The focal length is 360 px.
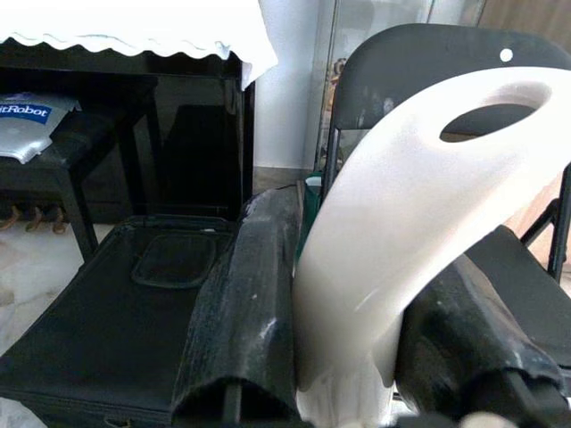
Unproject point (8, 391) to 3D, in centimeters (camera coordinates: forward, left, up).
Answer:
(53.9, 42.4, -27.2)

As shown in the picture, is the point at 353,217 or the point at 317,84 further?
the point at 317,84

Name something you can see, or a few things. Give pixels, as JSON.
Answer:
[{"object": "dustpan handle", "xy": [419, 197]}]

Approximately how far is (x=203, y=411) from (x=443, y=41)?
2.169 feet

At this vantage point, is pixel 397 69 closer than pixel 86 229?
Yes

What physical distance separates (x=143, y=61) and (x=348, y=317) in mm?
696

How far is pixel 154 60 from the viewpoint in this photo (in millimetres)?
634

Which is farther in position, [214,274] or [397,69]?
[397,69]

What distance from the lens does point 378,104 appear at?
1.937 feet

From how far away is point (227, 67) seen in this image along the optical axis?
64.8cm

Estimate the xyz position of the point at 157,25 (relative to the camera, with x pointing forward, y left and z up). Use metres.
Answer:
(0.603, 0.225, 0.315)

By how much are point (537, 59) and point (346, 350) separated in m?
0.694

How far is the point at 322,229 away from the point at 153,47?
67.0 cm

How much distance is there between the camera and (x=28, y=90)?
0.783 meters

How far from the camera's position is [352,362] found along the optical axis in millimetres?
63

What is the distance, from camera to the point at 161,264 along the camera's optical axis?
0.788 meters

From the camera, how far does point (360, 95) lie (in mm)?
587

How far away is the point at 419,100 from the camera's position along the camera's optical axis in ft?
0.215
